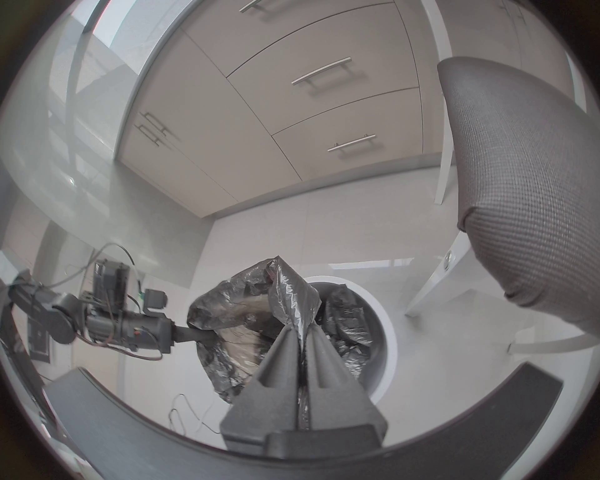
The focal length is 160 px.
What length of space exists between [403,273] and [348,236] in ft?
0.723

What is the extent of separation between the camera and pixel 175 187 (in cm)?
72.0

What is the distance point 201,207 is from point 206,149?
452 millimetres

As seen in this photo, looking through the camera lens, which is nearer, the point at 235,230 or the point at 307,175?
the point at 307,175

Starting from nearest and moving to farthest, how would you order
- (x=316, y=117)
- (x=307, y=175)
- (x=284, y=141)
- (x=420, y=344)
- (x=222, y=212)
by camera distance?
(x=420, y=344) → (x=316, y=117) → (x=284, y=141) → (x=307, y=175) → (x=222, y=212)

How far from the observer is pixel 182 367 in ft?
2.020

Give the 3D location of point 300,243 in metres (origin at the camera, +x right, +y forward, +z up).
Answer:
(0.005, 0.637, -0.008)

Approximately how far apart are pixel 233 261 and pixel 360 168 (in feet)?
2.385

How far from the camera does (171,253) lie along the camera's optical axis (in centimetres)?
81.3

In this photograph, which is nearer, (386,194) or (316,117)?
(316,117)

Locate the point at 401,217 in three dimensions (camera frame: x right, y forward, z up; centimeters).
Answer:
(34.1, 48.2, 8.0)

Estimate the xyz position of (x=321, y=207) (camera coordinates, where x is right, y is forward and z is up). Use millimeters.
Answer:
(94, 671, 141)

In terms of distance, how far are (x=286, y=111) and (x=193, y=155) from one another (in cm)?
42.6

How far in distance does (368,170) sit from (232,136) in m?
0.519

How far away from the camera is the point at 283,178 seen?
630 millimetres

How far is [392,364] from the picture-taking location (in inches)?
6.02

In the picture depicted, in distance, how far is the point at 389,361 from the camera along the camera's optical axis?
0.156m

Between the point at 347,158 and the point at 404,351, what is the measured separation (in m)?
0.600

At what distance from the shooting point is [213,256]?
90.7 cm

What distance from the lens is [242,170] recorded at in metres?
0.610

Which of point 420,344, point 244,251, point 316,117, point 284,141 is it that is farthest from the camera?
point 244,251

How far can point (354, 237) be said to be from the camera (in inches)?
21.06

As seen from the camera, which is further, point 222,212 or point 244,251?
point 222,212
